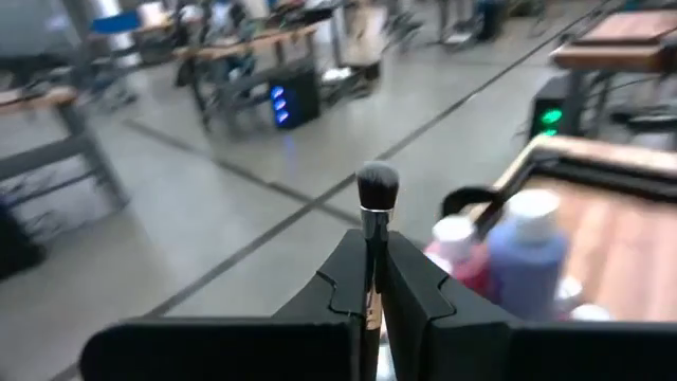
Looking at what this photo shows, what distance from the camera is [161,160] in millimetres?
3151

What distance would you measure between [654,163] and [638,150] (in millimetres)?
63

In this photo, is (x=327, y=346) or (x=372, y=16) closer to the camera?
(x=327, y=346)

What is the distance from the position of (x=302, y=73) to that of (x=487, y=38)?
12.269 ft

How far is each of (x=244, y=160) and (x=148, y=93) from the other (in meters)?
3.451

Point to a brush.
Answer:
(376,201)

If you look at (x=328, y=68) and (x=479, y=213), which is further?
(x=328, y=68)

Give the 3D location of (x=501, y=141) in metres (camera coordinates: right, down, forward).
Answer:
(1.236, -0.399, 2.614)

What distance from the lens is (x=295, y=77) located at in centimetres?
326.8

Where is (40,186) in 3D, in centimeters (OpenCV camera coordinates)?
(-209.1, -4.6, 236.1)

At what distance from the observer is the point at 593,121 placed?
216.5cm

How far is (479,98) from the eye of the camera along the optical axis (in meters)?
3.462

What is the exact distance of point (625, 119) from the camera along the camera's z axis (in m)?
2.076

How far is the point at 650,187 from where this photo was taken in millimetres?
514

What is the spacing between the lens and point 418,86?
160.26 inches

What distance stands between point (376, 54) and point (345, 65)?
122.6cm

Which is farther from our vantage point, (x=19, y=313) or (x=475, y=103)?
(x=475, y=103)

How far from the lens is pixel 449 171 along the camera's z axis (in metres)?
2.331
